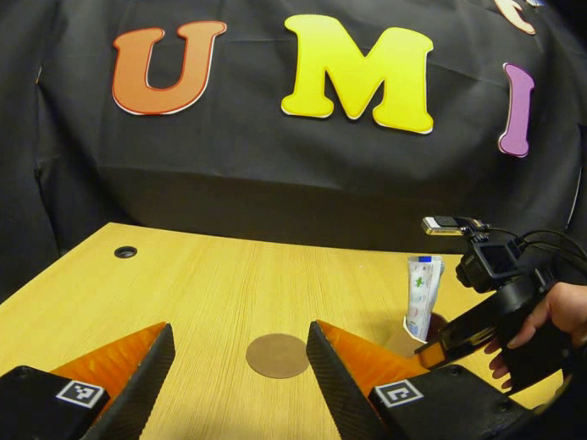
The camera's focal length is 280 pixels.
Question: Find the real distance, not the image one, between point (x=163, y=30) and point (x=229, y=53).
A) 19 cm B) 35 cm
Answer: A

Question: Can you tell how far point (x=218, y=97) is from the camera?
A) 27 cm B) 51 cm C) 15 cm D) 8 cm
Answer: B

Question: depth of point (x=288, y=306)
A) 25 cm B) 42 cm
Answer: B

